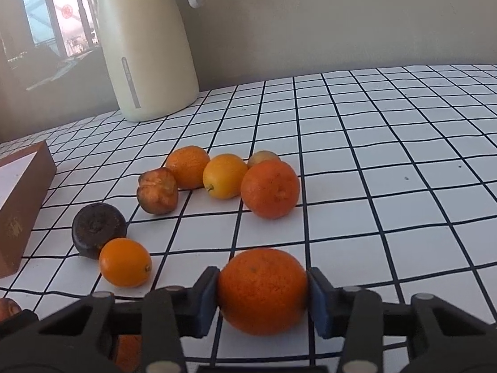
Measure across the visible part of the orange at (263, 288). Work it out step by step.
Real size ≈ 3.4 cm
Opposite edges: (263, 248), (263, 336)
Size in the image = 336 − 248 = 88 px
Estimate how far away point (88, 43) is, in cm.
53.8
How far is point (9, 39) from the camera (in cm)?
52.4
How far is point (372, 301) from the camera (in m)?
0.087
